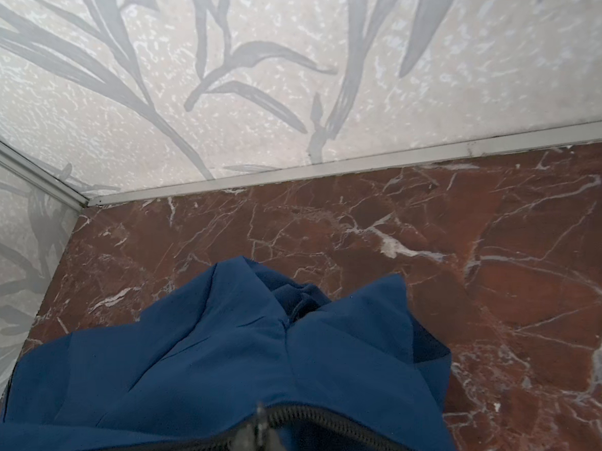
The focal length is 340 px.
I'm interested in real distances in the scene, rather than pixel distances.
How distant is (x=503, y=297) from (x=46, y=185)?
0.83m

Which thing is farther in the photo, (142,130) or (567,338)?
(142,130)

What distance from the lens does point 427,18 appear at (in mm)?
342

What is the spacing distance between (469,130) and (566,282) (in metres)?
0.19

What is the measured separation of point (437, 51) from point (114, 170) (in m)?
0.58

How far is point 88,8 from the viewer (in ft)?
1.21

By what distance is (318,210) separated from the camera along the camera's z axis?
18.30 inches

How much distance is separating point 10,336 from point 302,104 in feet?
2.36

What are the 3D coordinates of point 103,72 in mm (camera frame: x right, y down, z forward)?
(-265, -192, 441)

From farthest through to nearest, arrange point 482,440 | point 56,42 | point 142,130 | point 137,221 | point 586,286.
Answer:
point 137,221 > point 142,130 > point 56,42 > point 586,286 > point 482,440

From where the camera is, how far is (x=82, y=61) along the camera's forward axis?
0.43 metres

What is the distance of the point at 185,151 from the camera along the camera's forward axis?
559 millimetres

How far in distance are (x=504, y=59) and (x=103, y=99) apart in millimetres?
497

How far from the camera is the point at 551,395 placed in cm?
29.5

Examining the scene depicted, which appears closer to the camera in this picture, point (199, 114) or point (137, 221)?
point (199, 114)

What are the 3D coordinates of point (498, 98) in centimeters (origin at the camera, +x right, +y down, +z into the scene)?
(20.0, -12.2, 40.0)

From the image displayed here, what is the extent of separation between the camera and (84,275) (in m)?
0.61

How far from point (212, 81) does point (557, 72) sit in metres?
0.36

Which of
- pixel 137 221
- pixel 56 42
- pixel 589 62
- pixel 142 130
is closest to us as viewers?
pixel 589 62

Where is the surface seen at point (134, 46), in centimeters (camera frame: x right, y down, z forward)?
(-20.3, -20.1, 40.4)

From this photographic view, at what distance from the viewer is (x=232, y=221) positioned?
519 millimetres

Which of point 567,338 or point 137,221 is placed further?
point 137,221

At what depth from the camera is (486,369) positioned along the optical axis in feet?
1.04
